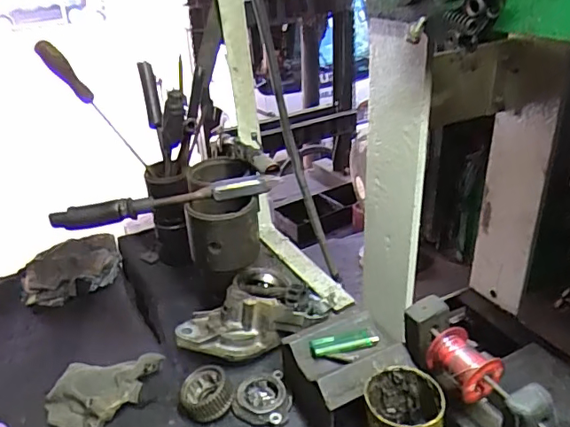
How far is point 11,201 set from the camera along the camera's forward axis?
1.00 meters

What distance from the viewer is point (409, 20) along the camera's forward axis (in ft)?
2.32

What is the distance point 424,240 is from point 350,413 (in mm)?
1816

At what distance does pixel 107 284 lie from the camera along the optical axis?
2.898ft

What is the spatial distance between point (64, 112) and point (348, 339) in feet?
1.87

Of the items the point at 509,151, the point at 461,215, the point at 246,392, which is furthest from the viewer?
the point at 461,215

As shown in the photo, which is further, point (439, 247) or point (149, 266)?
point (439, 247)

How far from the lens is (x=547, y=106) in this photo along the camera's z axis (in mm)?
909

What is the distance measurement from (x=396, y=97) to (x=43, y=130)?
594mm

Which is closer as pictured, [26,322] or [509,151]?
[26,322]

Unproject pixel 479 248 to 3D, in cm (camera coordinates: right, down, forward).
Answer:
(42.4, 7.7, 114.4)

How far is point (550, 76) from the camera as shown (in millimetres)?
883

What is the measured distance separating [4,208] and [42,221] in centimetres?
8.2

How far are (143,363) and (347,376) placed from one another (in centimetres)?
27.1

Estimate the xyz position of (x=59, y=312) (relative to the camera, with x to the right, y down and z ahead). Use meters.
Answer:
(-0.379, 0.166, 0.846)

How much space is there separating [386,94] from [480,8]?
25.5 cm

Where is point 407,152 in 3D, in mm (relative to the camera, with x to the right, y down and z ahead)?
(188, -93, 798)

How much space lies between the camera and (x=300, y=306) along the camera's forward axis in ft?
2.20

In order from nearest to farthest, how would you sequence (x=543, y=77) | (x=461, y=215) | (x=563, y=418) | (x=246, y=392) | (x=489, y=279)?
1. (x=246, y=392)
2. (x=563, y=418)
3. (x=543, y=77)
4. (x=489, y=279)
5. (x=461, y=215)

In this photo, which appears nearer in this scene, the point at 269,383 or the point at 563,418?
the point at 269,383

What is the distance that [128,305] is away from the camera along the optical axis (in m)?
0.86

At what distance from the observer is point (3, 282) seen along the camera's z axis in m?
0.90

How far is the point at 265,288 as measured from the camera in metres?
0.71
